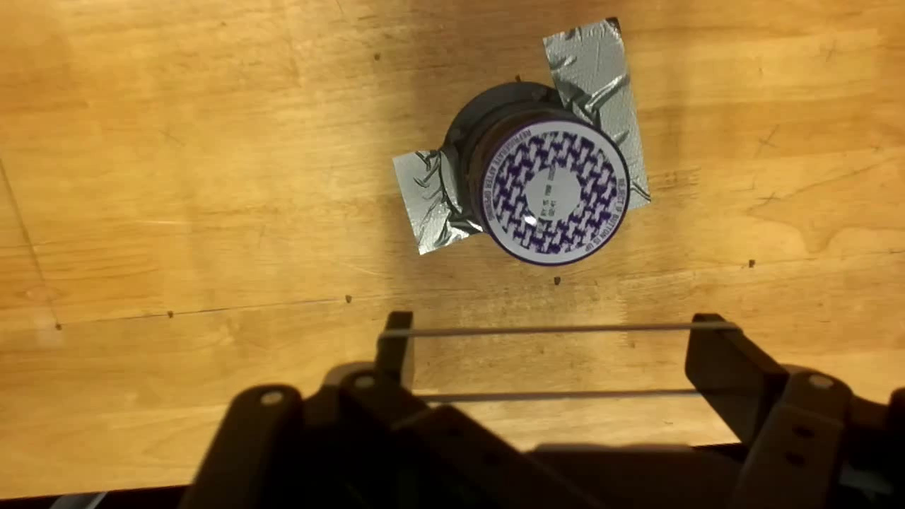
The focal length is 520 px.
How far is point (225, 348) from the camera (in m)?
0.39
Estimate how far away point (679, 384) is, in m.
0.40
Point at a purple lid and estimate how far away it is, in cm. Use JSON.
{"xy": [554, 184], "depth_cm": 23.5}
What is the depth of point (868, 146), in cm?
34.5
